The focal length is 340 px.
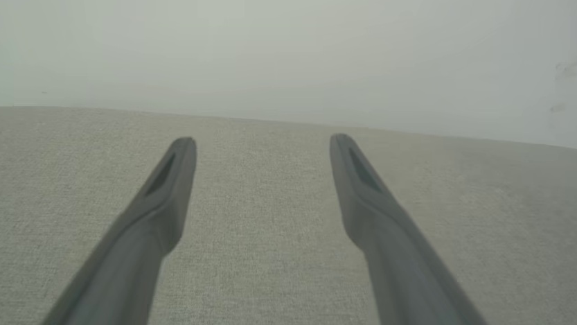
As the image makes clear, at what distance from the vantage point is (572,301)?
0.955ft

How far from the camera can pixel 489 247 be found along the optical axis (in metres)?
0.328

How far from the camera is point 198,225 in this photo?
293 millimetres

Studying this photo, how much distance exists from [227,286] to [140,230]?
0.634ft

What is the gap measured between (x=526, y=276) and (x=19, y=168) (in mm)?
477

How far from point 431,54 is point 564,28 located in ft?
0.969

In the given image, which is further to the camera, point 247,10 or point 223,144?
point 247,10

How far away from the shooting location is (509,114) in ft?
2.543

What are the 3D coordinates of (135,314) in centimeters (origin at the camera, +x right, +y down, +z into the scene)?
(-2.9, 2.9, 6.8)

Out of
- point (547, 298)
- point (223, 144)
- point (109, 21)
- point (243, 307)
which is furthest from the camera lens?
point (109, 21)

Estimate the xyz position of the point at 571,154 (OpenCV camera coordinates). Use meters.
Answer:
(0.470, -0.013, 0.561)

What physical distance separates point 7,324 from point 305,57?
0.567 meters

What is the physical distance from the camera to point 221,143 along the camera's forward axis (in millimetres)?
416

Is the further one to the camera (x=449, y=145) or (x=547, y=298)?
(x=449, y=145)

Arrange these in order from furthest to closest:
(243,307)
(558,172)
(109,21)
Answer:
(109,21) → (558,172) → (243,307)

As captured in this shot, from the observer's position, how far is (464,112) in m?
0.753

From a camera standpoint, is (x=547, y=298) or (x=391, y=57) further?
(x=391, y=57)

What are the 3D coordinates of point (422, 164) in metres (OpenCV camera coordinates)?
(0.174, 0.002, 0.445)

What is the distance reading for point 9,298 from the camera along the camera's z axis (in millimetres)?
218

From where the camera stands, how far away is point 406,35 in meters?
0.642

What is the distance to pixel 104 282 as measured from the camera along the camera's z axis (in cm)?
6.4

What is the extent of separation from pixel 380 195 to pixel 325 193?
0.276 metres

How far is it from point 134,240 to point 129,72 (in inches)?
25.16
